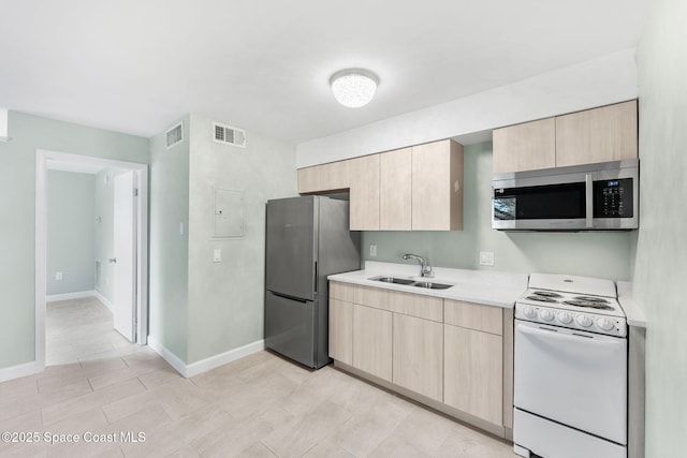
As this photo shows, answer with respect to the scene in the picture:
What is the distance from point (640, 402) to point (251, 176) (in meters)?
3.39

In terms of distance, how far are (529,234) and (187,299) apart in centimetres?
301

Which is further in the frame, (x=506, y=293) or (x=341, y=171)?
(x=341, y=171)

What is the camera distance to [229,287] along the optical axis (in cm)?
312

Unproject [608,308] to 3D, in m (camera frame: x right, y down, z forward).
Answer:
(1.51, 0.45, 1.73)

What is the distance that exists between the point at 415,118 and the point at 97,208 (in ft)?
20.5

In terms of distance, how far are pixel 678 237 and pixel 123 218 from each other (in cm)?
472

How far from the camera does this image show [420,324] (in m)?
2.38

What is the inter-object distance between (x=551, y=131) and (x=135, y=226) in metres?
4.14

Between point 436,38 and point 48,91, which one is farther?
point 48,91

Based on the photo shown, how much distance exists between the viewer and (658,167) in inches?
52.4

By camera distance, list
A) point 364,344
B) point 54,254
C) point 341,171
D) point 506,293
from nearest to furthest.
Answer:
point 506,293
point 364,344
point 341,171
point 54,254

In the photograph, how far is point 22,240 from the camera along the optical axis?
278 centimetres

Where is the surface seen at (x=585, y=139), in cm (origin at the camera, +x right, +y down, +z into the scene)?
(155, -57, 196)

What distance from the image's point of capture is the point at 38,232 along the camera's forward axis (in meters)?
2.87

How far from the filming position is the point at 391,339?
2.55m

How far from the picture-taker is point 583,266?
220 cm

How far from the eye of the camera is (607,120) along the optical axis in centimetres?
189

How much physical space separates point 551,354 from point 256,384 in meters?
2.27

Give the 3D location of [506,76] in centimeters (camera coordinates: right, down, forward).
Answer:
(114, -107, 213)

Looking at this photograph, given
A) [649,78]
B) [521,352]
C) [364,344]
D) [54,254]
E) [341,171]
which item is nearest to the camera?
[649,78]

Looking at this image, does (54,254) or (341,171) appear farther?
(54,254)

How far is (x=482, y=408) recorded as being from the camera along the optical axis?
6.72ft
